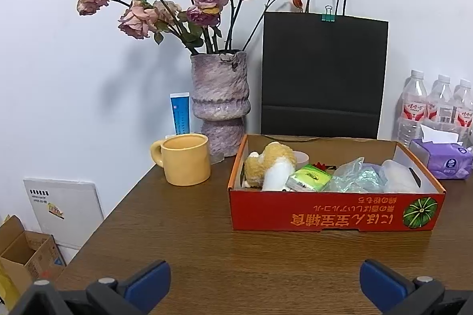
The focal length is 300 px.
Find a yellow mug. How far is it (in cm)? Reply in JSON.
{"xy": [185, 158], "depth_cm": 53.8}
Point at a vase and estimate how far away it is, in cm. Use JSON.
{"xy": [221, 100], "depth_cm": 61.1}
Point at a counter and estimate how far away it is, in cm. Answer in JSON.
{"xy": [277, 264], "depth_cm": 37.9}
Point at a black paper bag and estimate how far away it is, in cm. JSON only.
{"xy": [323, 76], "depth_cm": 56.8}
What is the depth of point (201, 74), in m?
0.588
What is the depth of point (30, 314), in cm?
6.4
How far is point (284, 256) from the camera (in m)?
0.393
